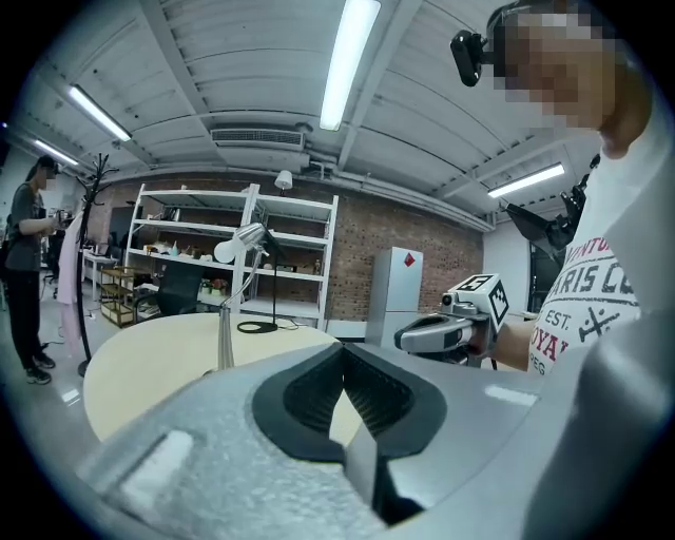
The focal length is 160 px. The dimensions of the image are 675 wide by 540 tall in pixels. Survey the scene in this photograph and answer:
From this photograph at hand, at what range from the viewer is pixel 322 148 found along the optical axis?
1.977m

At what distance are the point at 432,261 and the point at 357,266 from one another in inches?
59.67

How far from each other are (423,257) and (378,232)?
99.7 centimetres

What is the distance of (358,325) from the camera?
2430mm

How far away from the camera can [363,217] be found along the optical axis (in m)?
2.493

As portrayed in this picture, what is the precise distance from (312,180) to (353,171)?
0.718 meters

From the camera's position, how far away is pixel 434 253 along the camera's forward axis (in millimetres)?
2747

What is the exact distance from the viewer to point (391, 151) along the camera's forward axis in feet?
6.075

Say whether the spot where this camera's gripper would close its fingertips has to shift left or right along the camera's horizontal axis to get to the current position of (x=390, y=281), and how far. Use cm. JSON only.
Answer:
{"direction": "right", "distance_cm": 63.6}

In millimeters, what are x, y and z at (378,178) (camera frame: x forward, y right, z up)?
(2539, 687, 1531)

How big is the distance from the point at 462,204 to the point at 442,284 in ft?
5.715

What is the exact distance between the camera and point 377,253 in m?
2.524

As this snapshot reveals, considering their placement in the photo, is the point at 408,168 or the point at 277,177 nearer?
the point at 277,177

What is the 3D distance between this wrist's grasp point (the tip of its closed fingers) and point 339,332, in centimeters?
246.1

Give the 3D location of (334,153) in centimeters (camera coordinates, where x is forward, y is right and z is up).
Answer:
(206.4, -5.8, 166.7)

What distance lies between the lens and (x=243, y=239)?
30.7 cm

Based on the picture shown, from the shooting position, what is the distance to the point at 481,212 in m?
2.790

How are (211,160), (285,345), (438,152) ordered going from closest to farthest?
(285,345) → (438,152) → (211,160)

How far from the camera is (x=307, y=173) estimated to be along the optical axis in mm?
2205

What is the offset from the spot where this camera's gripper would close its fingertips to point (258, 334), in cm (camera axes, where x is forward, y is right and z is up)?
(56.3, -38.6, -27.3)

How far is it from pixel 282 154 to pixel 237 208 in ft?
3.221

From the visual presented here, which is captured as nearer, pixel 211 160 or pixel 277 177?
pixel 277 177

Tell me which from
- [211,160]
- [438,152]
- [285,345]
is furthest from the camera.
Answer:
[211,160]

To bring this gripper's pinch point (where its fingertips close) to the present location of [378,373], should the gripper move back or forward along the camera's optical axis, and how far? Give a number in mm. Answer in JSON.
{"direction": "back", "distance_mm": 42}

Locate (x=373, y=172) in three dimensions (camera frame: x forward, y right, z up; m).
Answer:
(2.382, 0.580, 1.554)

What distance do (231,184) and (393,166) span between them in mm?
2561
